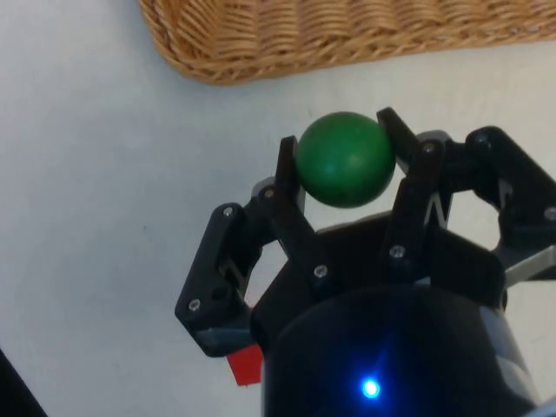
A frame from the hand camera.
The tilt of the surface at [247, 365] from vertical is 85 degrees.
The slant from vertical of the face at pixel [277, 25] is 23 degrees.
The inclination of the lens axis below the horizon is 55 degrees.
